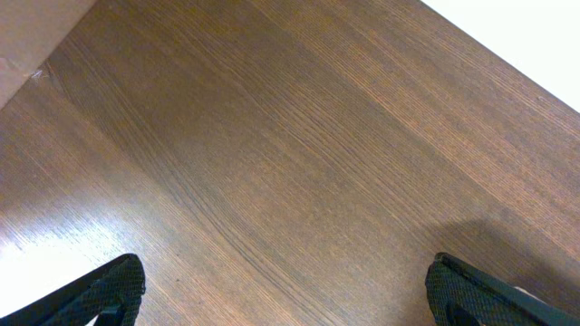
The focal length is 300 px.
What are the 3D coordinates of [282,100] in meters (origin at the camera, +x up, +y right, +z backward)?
(0.087, -0.014, -0.400)

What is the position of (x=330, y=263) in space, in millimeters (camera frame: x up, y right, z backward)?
(-126, 48, -374)

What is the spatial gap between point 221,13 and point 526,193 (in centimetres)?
47.1

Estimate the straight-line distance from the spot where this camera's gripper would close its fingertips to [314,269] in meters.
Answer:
0.298

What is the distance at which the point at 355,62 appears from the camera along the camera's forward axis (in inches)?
15.63

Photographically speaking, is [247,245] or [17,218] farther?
[17,218]

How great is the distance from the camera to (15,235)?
0.413m

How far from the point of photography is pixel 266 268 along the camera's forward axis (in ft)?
1.246

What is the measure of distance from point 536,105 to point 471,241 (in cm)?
19.3

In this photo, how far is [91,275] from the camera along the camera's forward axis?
7.5 centimetres

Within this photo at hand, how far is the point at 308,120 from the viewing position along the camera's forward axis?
395mm

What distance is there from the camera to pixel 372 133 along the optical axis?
0.386m

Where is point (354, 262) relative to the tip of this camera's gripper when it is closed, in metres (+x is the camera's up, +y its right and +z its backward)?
(-0.090, 0.080, -0.276)

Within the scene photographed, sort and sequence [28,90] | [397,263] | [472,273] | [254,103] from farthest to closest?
[28,90], [254,103], [397,263], [472,273]

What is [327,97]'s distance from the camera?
1.297ft

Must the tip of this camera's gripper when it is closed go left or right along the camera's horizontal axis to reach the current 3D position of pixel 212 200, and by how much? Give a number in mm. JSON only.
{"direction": "left", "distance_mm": 106}

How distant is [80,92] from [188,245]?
277 mm

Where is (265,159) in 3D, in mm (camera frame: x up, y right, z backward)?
(6, -35, -394)

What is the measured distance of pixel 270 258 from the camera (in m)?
0.381

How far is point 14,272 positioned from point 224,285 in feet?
0.991

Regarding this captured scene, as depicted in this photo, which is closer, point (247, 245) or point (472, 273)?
point (472, 273)

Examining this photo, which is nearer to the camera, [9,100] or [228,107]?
[228,107]

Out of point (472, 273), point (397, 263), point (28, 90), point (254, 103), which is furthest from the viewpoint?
point (28, 90)

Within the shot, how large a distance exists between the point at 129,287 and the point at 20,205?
47.5 cm

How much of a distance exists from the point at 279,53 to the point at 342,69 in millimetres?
89

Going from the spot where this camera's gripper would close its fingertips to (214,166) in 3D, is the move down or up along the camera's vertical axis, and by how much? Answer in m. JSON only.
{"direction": "up", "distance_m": 0.031}

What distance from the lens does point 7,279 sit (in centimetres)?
40.8
